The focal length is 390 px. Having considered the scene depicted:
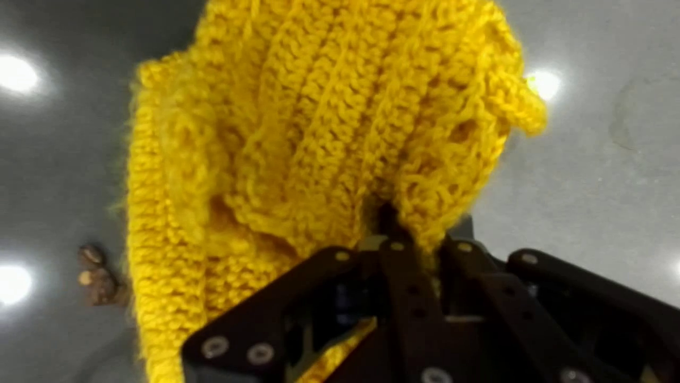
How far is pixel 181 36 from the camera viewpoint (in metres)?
0.175

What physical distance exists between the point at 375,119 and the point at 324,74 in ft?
0.087

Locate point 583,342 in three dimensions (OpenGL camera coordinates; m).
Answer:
(0.066, -0.041, -0.107)

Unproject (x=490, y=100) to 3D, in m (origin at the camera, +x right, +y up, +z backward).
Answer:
(0.052, 0.032, -0.135)

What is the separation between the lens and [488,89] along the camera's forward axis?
0.442ft

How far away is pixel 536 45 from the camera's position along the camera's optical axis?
194mm

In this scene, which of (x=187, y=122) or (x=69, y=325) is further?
(x=69, y=325)

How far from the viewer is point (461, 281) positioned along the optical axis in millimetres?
116

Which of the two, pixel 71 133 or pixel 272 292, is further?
pixel 71 133

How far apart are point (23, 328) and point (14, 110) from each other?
0.306 feet

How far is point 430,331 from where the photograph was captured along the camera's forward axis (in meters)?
0.082

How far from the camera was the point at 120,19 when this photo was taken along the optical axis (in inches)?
6.78

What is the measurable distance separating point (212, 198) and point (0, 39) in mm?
121

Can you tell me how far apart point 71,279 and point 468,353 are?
0.548 feet

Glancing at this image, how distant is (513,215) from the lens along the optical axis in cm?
19.2

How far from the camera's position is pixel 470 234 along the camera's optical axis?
186 mm

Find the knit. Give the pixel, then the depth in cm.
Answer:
[329, 122], 14.6 cm

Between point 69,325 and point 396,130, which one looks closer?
point 396,130
